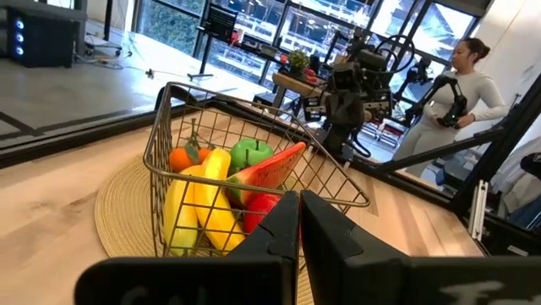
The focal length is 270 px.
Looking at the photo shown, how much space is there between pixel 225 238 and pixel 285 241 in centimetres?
23.0

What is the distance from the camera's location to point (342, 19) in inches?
130.51

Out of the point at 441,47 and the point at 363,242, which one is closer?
the point at 363,242

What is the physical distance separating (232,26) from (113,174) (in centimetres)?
331.9

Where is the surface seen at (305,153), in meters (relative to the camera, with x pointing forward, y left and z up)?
(0.709, -0.084, 0.004)

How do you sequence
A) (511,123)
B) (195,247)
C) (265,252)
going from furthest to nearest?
(511,123)
(195,247)
(265,252)

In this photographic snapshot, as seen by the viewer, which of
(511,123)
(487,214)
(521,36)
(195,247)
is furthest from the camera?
(521,36)

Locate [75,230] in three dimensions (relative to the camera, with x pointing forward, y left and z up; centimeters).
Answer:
(27.2, 19.9, -7.6)

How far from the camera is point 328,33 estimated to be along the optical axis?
11.061 ft

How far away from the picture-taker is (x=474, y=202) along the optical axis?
2.196ft

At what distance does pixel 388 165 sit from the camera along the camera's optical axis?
0.745 meters

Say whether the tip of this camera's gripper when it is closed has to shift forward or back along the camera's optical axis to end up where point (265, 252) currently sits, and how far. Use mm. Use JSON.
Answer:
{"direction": "back", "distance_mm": 49}

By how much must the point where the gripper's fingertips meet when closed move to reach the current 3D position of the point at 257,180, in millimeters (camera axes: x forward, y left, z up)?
(214, 29, -10)

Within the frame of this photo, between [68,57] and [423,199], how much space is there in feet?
12.557

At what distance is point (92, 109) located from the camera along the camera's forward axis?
240.8 cm

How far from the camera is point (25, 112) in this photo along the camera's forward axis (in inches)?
80.08

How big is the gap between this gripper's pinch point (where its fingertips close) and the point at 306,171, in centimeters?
49.8

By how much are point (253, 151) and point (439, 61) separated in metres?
3.724

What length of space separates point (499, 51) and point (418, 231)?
131.03 inches

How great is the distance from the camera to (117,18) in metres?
4.029

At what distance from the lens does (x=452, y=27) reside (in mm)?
3195

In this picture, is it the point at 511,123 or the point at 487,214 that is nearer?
the point at 511,123

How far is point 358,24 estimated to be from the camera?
3304mm

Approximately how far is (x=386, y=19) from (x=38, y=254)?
12.704 ft

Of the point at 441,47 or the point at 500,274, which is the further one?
the point at 441,47

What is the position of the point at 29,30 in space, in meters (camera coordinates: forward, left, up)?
(2.691, 2.420, 1.242)

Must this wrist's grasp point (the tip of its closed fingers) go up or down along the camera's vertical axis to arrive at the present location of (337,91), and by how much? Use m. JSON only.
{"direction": "up", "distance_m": 0.155}
